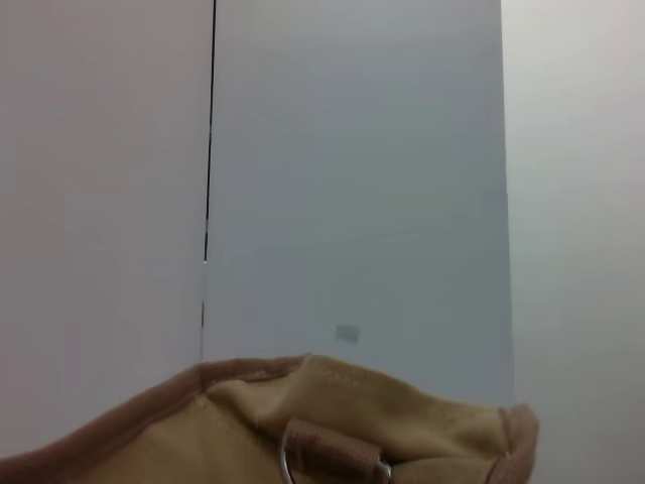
farther-by the point at (x=575, y=419) vs the point at (x=140, y=243) ... 40.9 centimeters
the point at (x=642, y=272) z-depth ... 110.1 centimeters
farther target (the point at (x=563, y=25), the point at (x=493, y=348)) ... the point at (x=563, y=25)
camera-to-point at (x=113, y=55) distance ... 69.3 centimeters
the point at (x=544, y=385) distance to camera ... 116.3 centimeters
